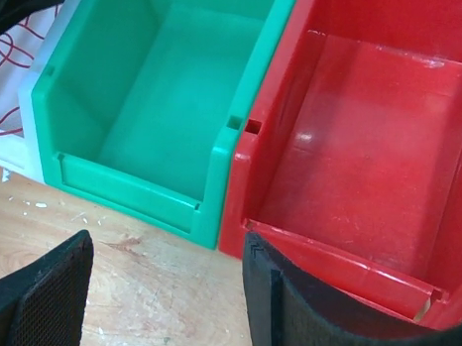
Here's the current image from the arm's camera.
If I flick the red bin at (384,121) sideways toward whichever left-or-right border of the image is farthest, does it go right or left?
left
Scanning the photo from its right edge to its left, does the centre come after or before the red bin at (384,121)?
after
